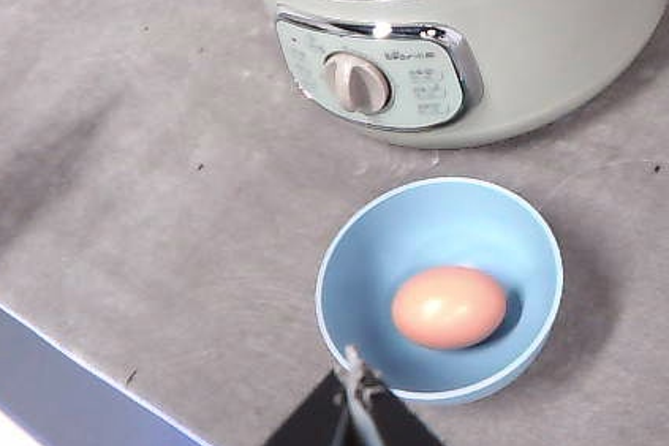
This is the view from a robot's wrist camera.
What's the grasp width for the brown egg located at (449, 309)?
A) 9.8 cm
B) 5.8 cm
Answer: B)
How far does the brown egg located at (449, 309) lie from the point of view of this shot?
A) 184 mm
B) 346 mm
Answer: B)
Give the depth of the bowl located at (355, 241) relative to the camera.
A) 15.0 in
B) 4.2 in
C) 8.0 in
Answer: A)
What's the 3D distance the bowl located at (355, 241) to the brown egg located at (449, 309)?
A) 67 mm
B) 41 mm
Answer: A)
